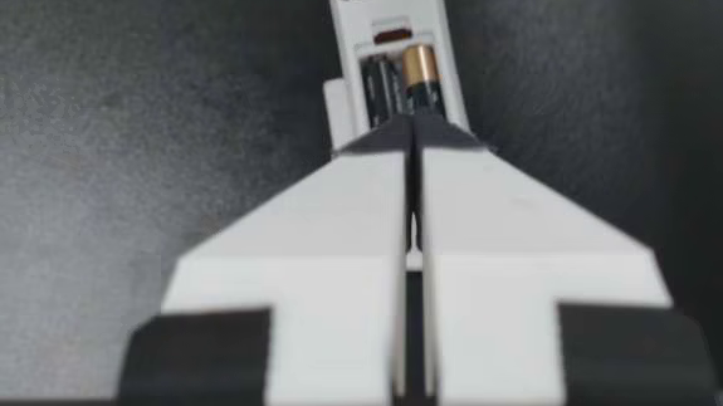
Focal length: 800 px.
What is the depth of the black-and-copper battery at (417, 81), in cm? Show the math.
Physical size ≈ 1.4 cm
Edge pixels: (405, 84), (438, 78)
Apparent size = √((438 − 405)² + (84 − 78)²) = 34 px
Distance = focal length × physical size / apparent size = 800 × 1.4 / 34 = 32.9 cm
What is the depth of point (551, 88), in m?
0.34
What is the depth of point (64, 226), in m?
0.33
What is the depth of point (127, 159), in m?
0.34
